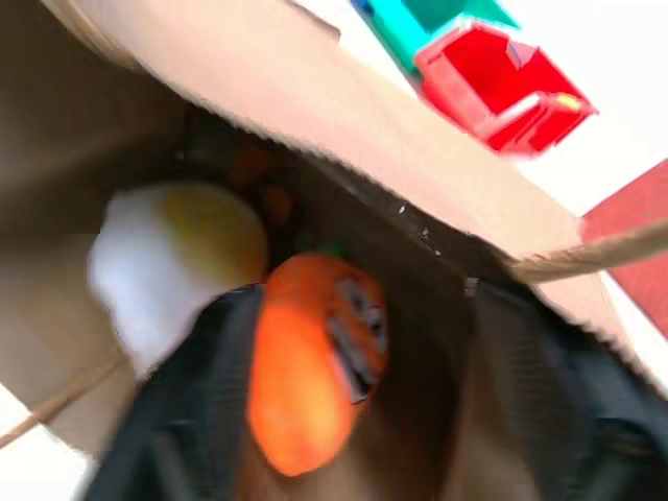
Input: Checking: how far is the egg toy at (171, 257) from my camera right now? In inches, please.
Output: ~6.5 inches
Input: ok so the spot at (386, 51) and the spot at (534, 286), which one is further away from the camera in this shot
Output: The spot at (386, 51)
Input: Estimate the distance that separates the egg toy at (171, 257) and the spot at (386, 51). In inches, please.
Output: ~15.6 inches
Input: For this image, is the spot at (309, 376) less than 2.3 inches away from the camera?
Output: Nope
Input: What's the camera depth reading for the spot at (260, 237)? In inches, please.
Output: ~7.7 inches
